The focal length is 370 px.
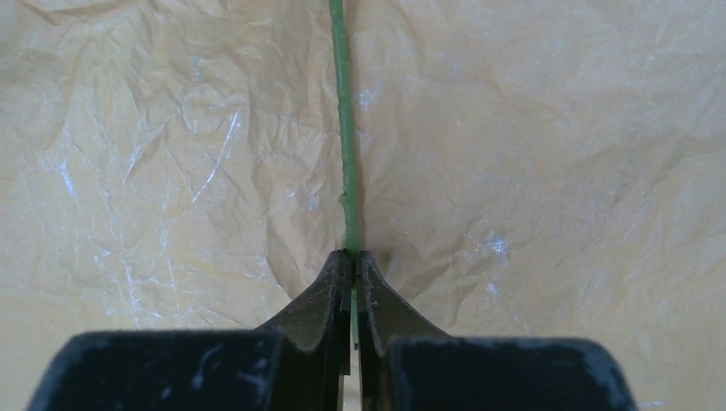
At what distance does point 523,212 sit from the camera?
0.140 metres

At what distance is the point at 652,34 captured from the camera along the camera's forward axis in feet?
0.403

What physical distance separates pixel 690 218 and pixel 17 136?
25.3 cm

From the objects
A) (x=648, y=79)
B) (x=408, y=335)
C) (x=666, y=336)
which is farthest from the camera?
(x=666, y=336)

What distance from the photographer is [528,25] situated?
0.127m

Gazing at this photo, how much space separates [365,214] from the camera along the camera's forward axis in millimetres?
142

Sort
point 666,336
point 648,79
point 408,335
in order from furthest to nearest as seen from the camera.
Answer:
point 666,336, point 648,79, point 408,335

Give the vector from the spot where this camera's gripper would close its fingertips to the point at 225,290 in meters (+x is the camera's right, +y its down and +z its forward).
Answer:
(-0.052, 0.013, 0.002)

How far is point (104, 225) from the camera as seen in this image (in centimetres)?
14.5

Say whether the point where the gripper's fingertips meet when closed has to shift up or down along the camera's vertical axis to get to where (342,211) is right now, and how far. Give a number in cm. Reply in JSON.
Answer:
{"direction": "up", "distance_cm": 1.9}

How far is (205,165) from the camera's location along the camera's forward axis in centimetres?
14.0

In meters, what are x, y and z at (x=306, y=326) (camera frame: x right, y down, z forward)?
(-0.012, 0.024, 0.076)

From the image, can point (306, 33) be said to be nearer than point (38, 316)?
Yes

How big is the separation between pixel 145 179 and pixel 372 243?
0.298 ft

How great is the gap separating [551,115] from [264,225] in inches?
4.50

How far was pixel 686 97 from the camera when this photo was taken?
0.411ft

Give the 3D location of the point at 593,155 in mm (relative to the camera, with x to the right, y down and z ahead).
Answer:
(84, -19, 134)

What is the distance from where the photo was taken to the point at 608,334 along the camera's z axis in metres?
0.149

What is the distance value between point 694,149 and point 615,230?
0.124ft

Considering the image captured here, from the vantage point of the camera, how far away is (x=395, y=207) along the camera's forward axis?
0.142 meters

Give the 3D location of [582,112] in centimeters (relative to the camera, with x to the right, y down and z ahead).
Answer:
(7.8, -3.4, 13.1)

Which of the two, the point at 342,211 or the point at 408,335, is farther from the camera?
the point at 342,211

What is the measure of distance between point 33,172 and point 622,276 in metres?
0.231

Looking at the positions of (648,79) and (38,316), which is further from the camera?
(38,316)

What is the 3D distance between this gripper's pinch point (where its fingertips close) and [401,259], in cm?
1.9

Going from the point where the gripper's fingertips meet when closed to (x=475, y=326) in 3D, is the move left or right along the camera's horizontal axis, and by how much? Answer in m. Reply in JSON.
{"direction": "right", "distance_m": 0.050}

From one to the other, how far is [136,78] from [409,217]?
0.113 meters
